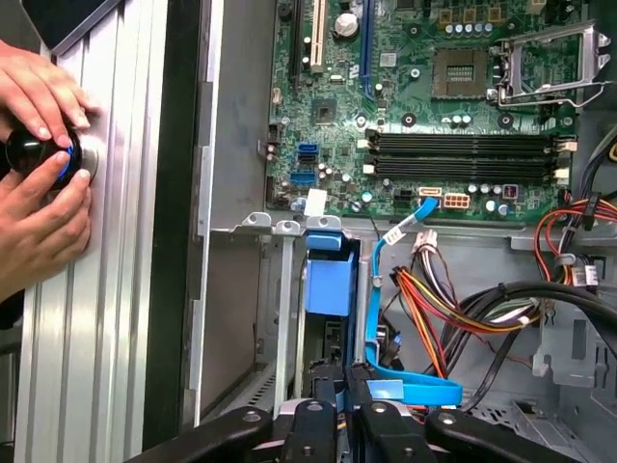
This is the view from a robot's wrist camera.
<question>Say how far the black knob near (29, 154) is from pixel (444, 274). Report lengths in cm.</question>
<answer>~39.8 centimetres</answer>
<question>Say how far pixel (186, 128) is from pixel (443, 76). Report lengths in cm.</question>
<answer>~22.8 centimetres</answer>
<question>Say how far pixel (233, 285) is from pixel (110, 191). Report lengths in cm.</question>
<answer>~20.4 centimetres</answer>
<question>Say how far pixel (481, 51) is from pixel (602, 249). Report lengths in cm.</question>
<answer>~17.7 centimetres</answer>
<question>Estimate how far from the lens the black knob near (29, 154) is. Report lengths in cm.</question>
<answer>~35.9 centimetres</answer>
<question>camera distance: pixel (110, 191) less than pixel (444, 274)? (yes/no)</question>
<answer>no</answer>
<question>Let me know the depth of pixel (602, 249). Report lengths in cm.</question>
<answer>~24.8 centimetres</answer>
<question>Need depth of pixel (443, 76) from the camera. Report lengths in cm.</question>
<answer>~31.4 centimetres</answer>
